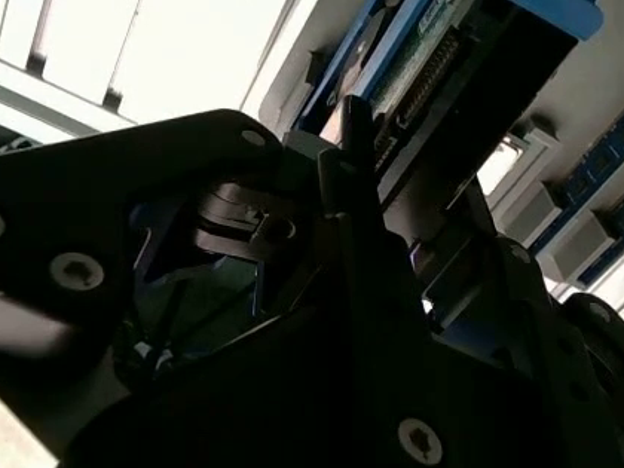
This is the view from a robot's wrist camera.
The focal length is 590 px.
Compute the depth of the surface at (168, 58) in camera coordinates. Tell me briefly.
Around 29.0 cm.

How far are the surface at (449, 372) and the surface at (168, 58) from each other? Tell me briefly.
About 24.9 cm, straight-line.

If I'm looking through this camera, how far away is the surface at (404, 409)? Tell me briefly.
Depth: 6.9 cm.

